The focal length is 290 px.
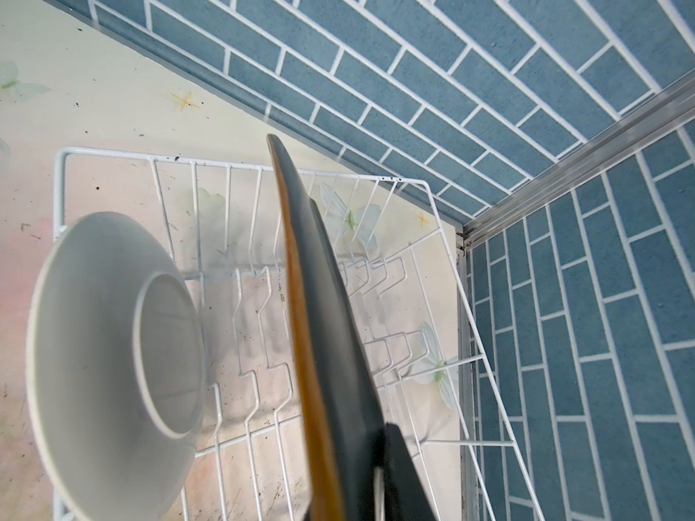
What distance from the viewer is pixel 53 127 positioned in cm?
31.6

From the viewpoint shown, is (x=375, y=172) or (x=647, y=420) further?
(x=375, y=172)

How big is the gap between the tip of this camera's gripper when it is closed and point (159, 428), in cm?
13.3

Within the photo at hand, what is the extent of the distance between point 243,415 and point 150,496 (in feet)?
0.456

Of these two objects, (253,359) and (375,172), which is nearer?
(253,359)

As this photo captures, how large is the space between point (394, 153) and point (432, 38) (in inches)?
6.28

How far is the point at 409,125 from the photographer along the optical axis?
43.7 cm

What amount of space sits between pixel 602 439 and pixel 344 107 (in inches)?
19.80

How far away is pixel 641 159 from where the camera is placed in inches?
14.63

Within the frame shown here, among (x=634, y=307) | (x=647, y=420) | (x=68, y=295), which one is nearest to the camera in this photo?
(x=68, y=295)

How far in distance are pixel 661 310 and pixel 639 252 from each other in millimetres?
73

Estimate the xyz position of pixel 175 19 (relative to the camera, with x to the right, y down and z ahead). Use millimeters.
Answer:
(-208, -273, 382)

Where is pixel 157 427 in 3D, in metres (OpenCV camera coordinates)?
(-0.103, 0.085, 0.162)

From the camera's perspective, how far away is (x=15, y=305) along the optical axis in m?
0.252

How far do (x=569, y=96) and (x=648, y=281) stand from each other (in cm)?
23.1

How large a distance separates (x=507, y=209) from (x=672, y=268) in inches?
9.59

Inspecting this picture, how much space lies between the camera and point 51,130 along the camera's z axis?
31.4 cm

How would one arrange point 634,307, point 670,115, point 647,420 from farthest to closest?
point 670,115 → point 634,307 → point 647,420

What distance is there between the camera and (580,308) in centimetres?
37.2

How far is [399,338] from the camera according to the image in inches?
15.82

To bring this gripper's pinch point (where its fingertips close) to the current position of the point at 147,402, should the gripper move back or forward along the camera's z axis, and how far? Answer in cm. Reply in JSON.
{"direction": "forward", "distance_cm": 6.7}

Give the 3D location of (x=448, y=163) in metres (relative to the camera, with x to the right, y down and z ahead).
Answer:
(0.168, -0.147, 0.480)

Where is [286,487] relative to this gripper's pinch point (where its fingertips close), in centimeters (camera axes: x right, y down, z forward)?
(-6.2, 15.0, 18.5)

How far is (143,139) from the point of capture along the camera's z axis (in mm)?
351

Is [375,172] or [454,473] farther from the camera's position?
[375,172]

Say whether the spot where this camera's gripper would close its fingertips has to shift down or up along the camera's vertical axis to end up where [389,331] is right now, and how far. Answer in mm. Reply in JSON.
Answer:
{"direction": "down", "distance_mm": 38}

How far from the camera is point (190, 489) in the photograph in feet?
0.823
